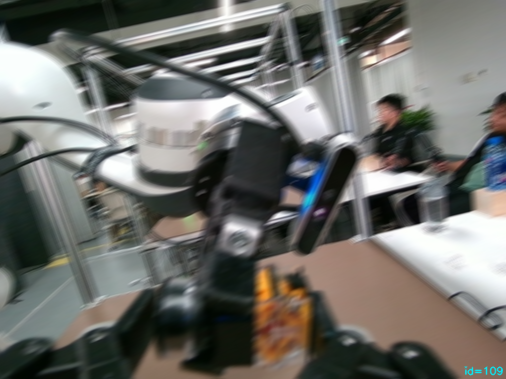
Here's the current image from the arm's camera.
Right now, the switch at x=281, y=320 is 1.5 inches from the gripper tips.
